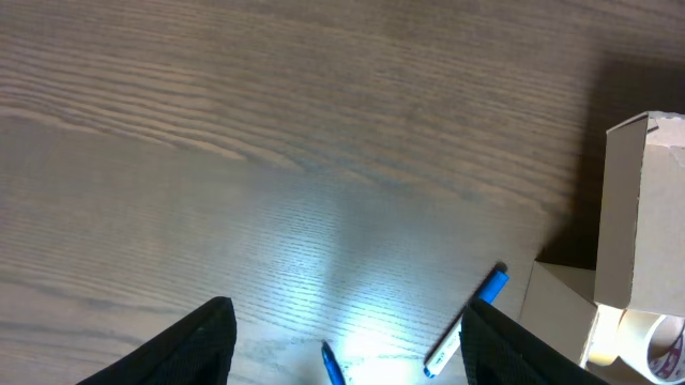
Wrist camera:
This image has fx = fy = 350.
What's the range from the camera to the surface at 320,19? Round it.
Answer: 13 inches
From this vantage point, how far off is the surface at 466,242? Round it.
Answer: 14 inches
Estimate, in the real 3D scene, the distance from the surface at 424,200 to the surface at 320,19. Round it.
Answer: 8 inches
